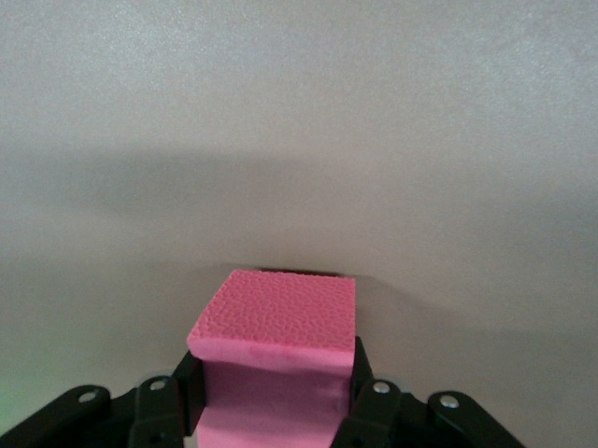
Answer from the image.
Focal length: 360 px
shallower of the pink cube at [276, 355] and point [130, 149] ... The pink cube at [276, 355].
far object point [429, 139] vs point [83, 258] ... Point [83, 258].
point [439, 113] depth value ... 158 mm.
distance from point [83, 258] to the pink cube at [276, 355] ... 145 mm.
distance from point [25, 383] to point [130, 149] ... 188 mm.
